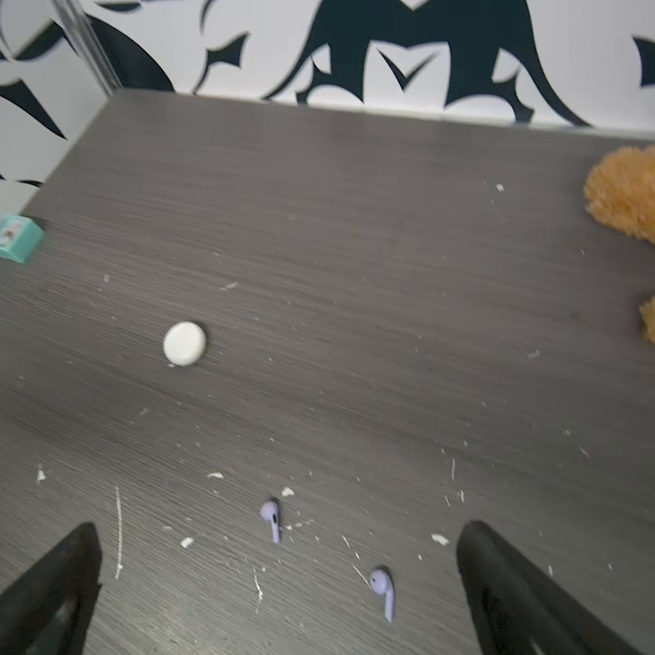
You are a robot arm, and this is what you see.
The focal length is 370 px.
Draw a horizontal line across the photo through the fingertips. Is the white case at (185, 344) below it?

No.

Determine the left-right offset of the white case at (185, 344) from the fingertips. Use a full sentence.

Relative to the jaws, the side-to-side position of the white case at (185, 344) is 0.108 m to the left.

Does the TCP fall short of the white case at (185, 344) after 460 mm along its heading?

No.

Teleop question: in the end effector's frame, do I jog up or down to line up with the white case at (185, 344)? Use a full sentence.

In the gripper's frame, pointing straight at the white case at (185, 344) requires the gripper to move down.

